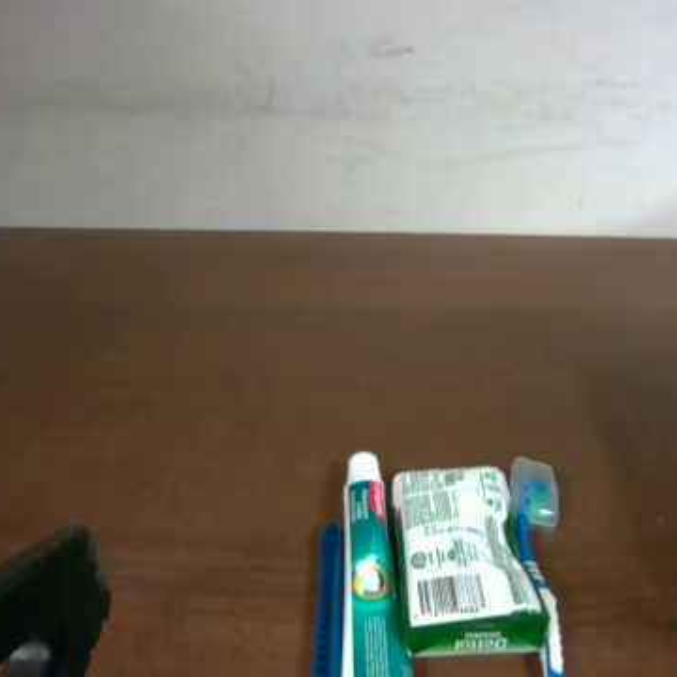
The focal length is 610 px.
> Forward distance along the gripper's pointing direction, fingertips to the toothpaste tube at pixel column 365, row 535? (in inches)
5.5
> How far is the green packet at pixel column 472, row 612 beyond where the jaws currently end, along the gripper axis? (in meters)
0.094
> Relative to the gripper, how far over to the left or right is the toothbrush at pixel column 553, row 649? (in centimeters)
6.1 right
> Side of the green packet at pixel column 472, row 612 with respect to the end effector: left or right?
right
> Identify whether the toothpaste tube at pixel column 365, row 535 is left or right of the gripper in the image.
left
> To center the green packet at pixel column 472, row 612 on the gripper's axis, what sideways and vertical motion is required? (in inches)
1.1 right, then 4.9 down
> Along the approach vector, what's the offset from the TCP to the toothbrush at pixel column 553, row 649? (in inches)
3.6
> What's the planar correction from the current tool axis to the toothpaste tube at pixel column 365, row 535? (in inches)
0.6 left, then 5.1 down
